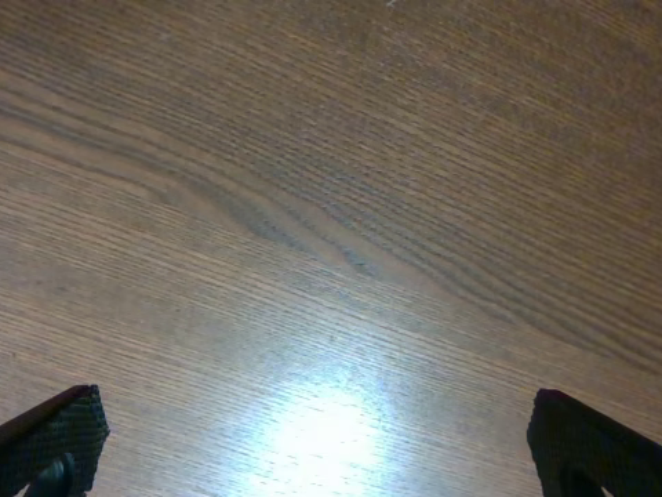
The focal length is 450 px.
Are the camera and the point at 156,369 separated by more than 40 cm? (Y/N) N
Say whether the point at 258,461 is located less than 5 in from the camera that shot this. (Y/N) N
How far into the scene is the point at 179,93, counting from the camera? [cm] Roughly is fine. Roughly 18 cm.
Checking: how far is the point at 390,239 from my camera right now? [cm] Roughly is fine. I'd estimate 21 cm.
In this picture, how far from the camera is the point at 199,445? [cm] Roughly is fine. Estimated at 22 cm.
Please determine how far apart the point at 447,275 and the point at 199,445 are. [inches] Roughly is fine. It's about 6 in.
